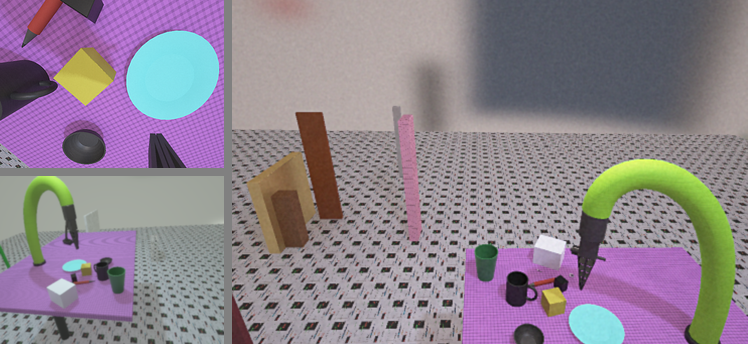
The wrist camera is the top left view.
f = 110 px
Tool frame: the mug at (x=11, y=84)'s up/down offset from the tool axis?
up 2.1 centimeters
What planar move lines the claw up with the block at (x=85, y=75), no forward motion?
left 7.3 centimeters and up 3.1 centimeters
Could you tell me how far to the left or right the mug at (x=11, y=84) is from the fingers?
left 16.5 centimeters
Tell me how much farther the gripper must advance to line up with the block at (x=85, y=75).
8.3 centimeters
